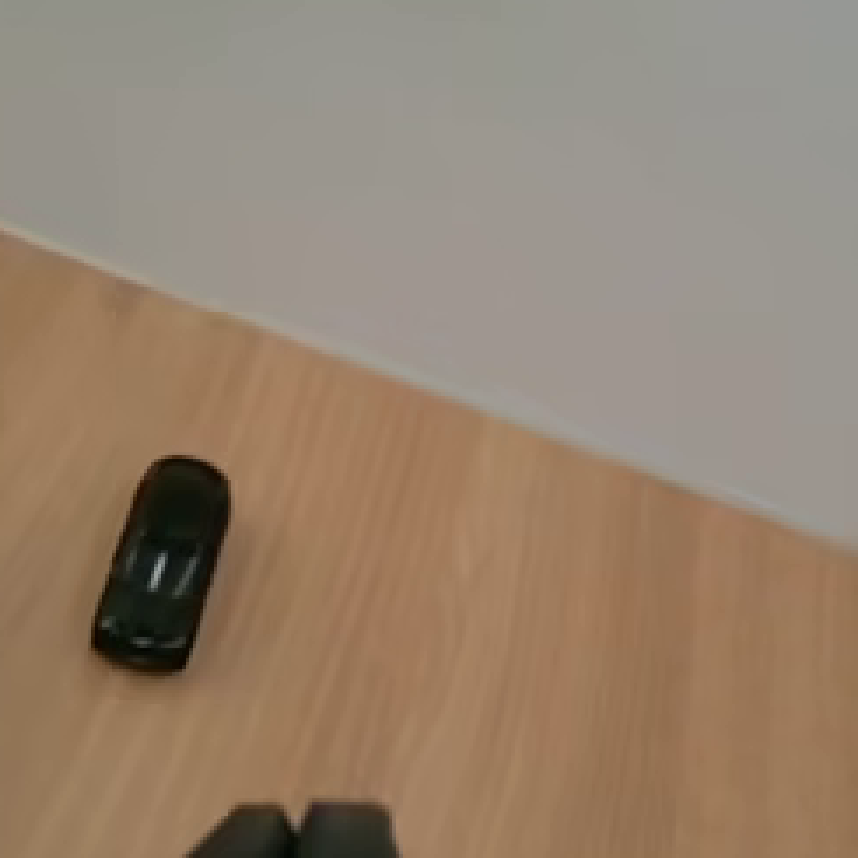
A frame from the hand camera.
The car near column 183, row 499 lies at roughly 39 centimeters from the camera.
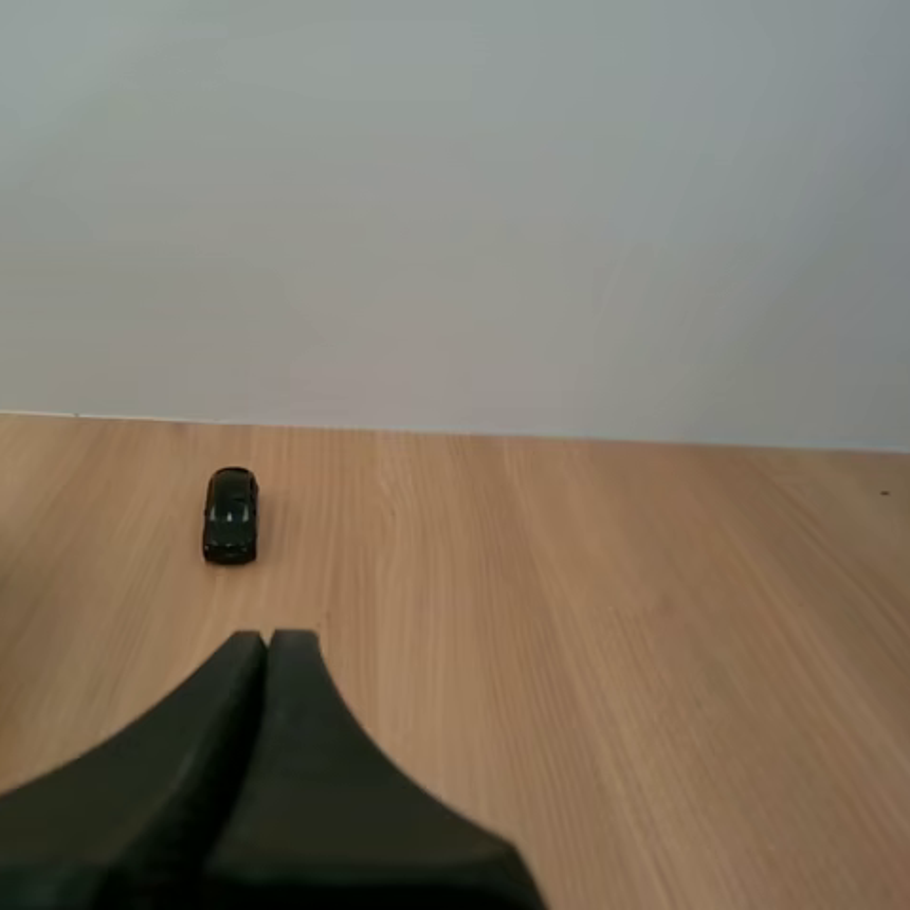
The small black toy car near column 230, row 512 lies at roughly 38 centimeters from the camera.
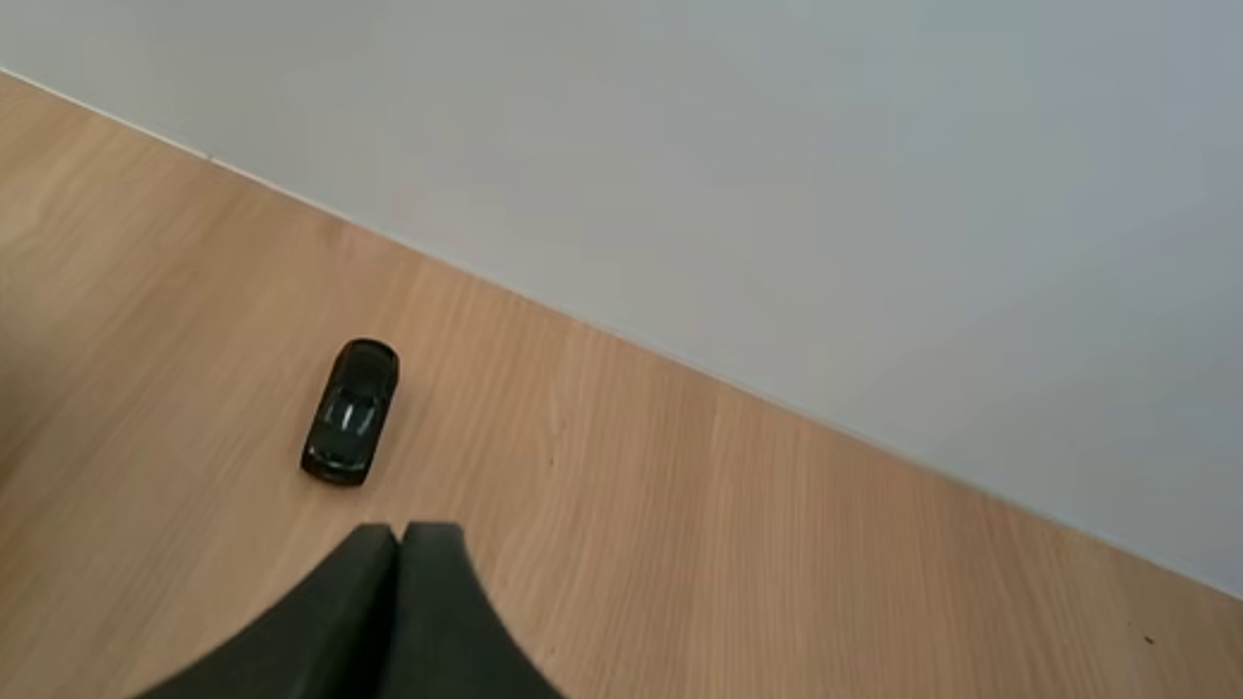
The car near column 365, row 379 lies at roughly 39 centimeters from the camera.
